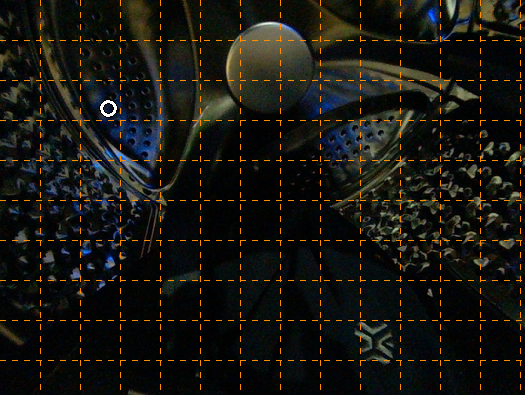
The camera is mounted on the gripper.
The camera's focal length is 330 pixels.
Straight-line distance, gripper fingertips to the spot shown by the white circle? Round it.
14 in.
